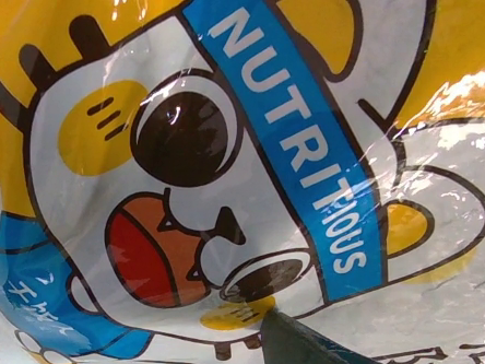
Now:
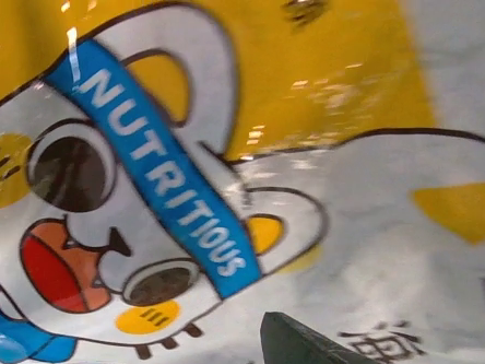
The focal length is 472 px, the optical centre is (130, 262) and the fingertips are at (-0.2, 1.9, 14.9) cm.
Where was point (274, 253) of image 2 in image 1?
[411, 255]
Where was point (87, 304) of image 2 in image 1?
[178, 298]
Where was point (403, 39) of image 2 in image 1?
out of view
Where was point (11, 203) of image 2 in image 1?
[109, 170]
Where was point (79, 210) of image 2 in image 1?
[185, 184]
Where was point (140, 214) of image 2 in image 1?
[261, 193]
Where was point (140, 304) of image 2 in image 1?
[236, 300]
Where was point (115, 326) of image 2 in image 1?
[199, 322]
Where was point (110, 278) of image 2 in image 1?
[211, 269]
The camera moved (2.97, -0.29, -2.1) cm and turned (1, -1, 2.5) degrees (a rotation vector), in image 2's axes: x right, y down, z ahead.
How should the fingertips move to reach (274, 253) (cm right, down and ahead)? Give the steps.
Match in image 1: (411, 255)
Lens distortion: small
Without the rotation = (411, 255) rotated by (-1, 1, -2.5) degrees = (422, 251)
Parallax in x = 422 - 274 = 148 px
Pixels from centre = 422 - 130 = 292 px
Depth = (focal length · move right - pixels from centre · move ahead) / parallax = (472 · 2.97 - 292 · (-2.1)) / 148 = (1401.84 - (-613.2)) / 148 = 2015.04 / 148 = 13.6 cm
Right of the camera = (x - centre x) · depth / focal length = (274 - 130) · 13.6 / 472 = 4.1 cm
Down from the camera = (y - centre y) · depth / focal length = (253 - 262) · 13.6 / 472 = -0.3 cm
From the fingertips = (right, down, depth) - fingertips = (4.1, -0.3, 13.6) - (-0.2, 1.9, 14.9) = (4.3, -2.2, -1.3) cm
Between the fingers? no
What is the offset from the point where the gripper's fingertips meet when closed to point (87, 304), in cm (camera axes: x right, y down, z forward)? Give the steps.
Match in image 1: (178, 298)
Lens distortion: small
Without the rotation = (178, 298) rotated by (-1, 1, -2.5) degrees = (188, 304)
Parallax in x = 188 - 87 = 101 px
Pixels from centre = 188 - 130 = 58 px
Depth = (focal length · move right - pixels from centre · move ahead) / parallax = (472 · 2.97 - 58 · (-2.1)) / 101 = (1401.84 - (-121.8)) / 101 = 1523.64 / 101 = 15.1 cm
Right of the camera = (x - centre x) · depth / focal length = (87 - 130) · 15.1 / 472 = -1.4 cm
Down from the camera = (y - centre y) · depth / focal length = (304 - 262) · 15.1 / 472 = 1.3 cm
From the fingertips = (right, down, depth) - fingertips = (-1.4, 1.3, 15.1) - (-0.2, 1.9, 14.9) = (-1.2, -0.6, 0.2) cm
Between the fingers? yes
